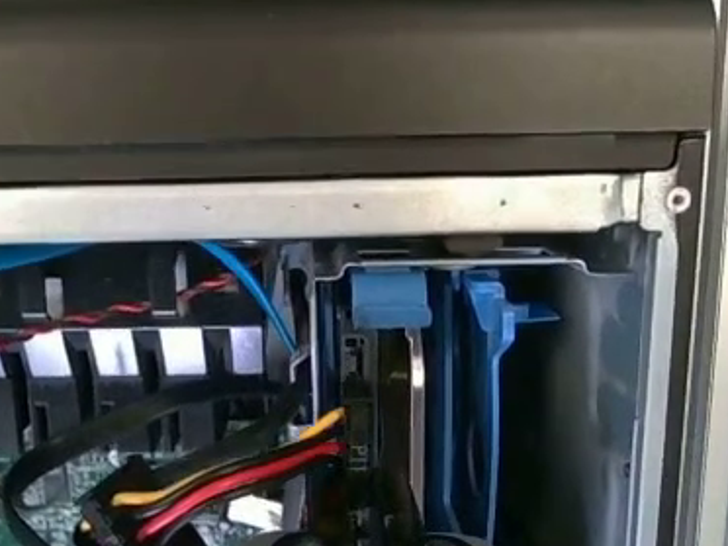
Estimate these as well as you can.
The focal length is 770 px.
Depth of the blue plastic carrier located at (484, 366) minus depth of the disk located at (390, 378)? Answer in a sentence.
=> The blue plastic carrier located at (484, 366) sits 1.1 in further back.
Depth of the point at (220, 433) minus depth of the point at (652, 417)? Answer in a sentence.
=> The point at (220, 433) sits 2.9 in further back.
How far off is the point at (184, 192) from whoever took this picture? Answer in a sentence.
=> Its depth is about 5.7 in.
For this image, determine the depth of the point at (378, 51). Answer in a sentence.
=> The camera is 5.6 in from the point at (378, 51).
